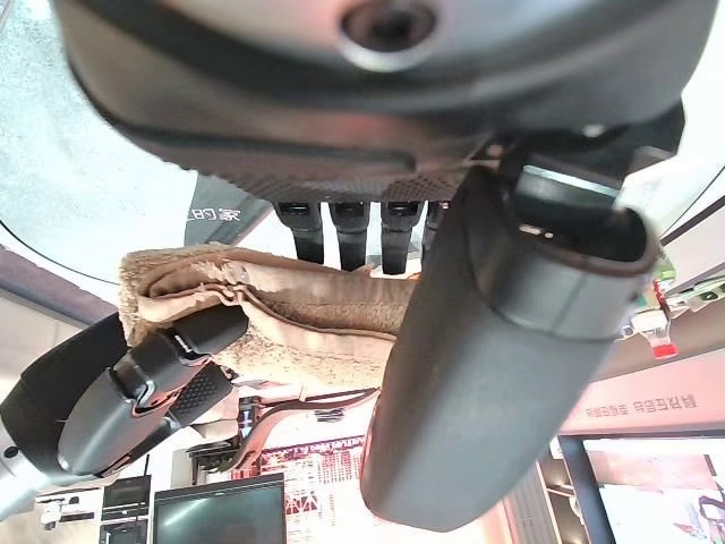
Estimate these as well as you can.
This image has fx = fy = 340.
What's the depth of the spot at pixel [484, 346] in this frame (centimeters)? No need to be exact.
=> about 6 centimeters
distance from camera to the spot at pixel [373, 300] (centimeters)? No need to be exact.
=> about 15 centimeters
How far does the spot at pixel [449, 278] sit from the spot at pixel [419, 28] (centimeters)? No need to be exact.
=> about 4 centimeters
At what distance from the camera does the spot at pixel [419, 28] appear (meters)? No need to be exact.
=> about 0.04 meters
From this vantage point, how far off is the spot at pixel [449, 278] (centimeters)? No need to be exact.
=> about 7 centimeters
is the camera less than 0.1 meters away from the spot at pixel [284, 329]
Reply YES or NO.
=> NO
